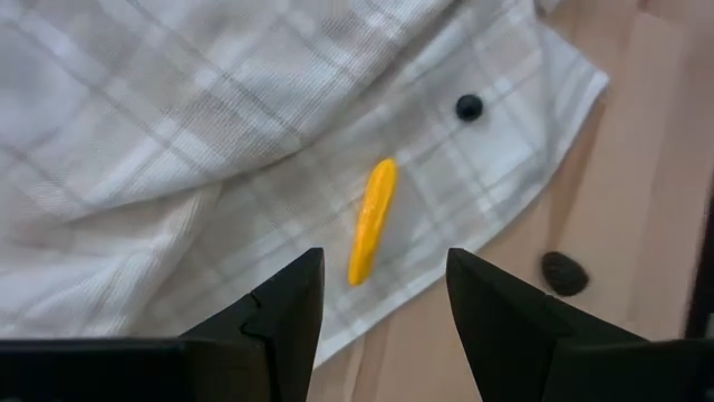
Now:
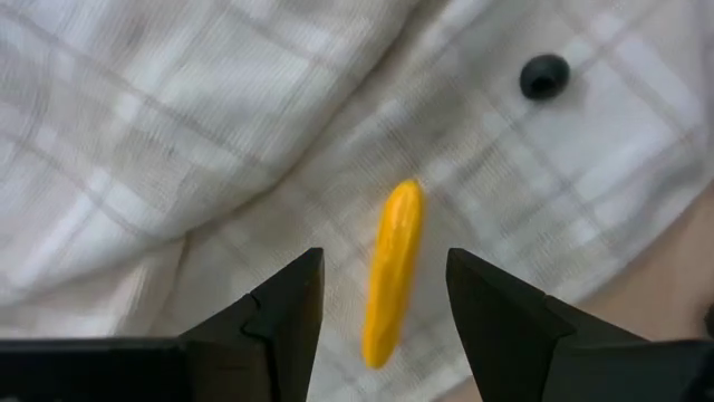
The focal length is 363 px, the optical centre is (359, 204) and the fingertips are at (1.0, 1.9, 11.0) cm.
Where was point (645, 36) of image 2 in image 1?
[521, 93]
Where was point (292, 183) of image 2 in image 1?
[309, 153]
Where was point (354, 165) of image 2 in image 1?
[354, 145]
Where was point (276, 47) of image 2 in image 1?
[315, 56]
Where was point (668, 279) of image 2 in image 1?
[525, 237]
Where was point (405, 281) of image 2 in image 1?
[382, 225]
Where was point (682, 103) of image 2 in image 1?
[536, 135]
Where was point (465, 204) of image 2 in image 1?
[419, 180]
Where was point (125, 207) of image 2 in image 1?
[192, 150]
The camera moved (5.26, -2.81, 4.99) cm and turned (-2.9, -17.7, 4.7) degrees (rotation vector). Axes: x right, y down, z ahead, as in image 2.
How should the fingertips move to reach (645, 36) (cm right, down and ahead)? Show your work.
Match in image 1: (521, 93)
Lens distortion: small
With the camera's turn undone = (521, 93) rotated by (2.9, 17.7, -4.7) degrees = (674, 24)
Parallax in x = 674 - 645 = 29 px
Pixels from centre = 674 - 359 = 315 px
Depth = (focal length * move right - pixels from centre * move ahead) / parallax = (363 * 5.26 - 315 * 4.99) / 29 = (1909.38 - 1571.85) / 29 = 337.53 / 29 = 11.6 cm
Right of the camera ≈ 9.3 cm
Down from the camera ≈ -5.5 cm
Offset = (right, down, depth) - fingertips = (9.3, -5.5, 11.6) - (1.0, 1.9, 11.0) = (8.3, -7.4, 0.6) cm
Between the fingers? no
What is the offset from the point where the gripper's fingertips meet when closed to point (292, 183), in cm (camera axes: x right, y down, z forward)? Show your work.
Match in image 1: (309, 153)
Lens distortion: small
With the camera's turn undone = (309, 153) rotated by (2.9, 17.7, -4.7) degrees = (417, 133)
Parallax in x = 417 - 292 = 125 px
Pixels from centre = 417 - 359 = 58 px
Depth = (focal length * move right - pixels from centre * move ahead) / parallax = (363 * 5.26 - 58 * 4.99) / 125 = (1909.38 - 289.42) / 125 = 1619.96 / 125 = 13.0 cm
Right of the camera = (x - centre x) * depth / focal length = (292 - 359) * 13.0 / 363 = -2.4 cm
Down from the camera = (y - centre y) * depth / focal length = (183 - 204) * 13.0 / 363 = -0.8 cm
Offset = (right, down, depth) - fingertips = (-2.4, -0.8, 13.0) - (1.0, 1.9, 11.0) = (-3.4, -2.7, 2.0) cm
Between the fingers? no
